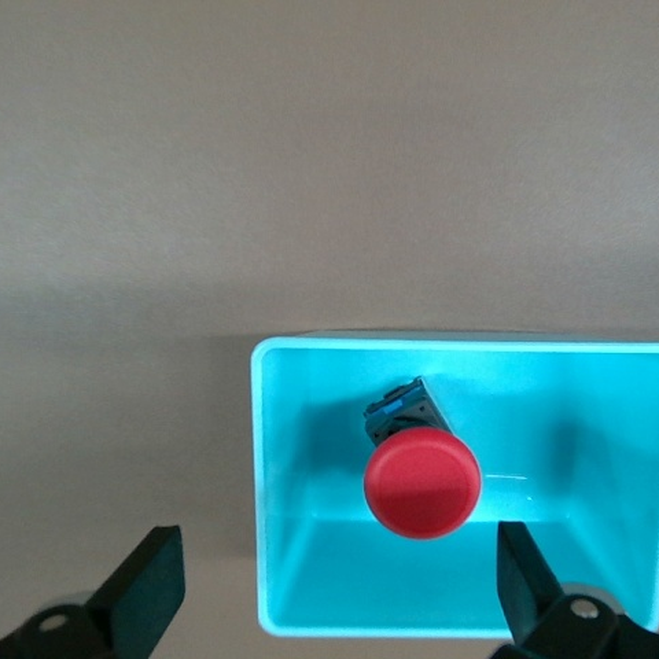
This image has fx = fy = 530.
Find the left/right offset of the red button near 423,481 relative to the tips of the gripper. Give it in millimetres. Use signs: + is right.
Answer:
25
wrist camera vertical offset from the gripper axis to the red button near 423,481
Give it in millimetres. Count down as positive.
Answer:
-15
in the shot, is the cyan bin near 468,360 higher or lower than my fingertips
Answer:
higher
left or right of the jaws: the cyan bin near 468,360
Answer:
right
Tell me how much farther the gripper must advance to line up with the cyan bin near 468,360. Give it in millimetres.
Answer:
86
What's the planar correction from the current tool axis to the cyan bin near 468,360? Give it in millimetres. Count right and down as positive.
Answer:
53, -43
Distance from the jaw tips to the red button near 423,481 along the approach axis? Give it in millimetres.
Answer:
7
